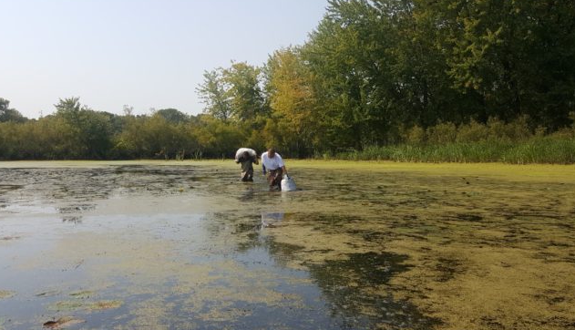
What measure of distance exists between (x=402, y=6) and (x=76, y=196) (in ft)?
75.5

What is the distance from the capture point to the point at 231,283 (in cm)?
284

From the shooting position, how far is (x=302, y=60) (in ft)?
99.1

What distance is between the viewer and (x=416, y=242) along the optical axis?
3.99 metres

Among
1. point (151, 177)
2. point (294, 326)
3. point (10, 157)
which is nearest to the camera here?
point (294, 326)

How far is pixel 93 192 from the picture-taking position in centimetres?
859

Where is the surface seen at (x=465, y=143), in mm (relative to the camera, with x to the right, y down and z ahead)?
(6719, -809, 18594)

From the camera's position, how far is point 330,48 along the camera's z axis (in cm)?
2634

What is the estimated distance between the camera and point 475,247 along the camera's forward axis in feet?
12.4

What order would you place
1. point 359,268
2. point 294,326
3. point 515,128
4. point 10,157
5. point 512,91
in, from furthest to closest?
point 10,157, point 512,91, point 515,128, point 359,268, point 294,326

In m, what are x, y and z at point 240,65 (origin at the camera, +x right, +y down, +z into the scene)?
(-3.24, -6.83, 33.71)

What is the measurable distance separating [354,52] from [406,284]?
23.7 meters

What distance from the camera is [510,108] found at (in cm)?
2509

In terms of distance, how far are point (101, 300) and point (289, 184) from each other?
6.14 m

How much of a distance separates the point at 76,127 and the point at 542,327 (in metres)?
32.2

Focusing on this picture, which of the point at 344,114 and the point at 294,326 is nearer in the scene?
the point at 294,326

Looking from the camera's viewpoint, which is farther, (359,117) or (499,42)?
(359,117)

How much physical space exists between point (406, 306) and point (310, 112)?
84.5ft

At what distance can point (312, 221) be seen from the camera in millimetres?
5179

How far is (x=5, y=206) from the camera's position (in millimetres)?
6636

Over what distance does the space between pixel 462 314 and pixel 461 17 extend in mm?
23134

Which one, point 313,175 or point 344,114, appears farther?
point 344,114

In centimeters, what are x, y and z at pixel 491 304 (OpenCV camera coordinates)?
(101, 69, 244)
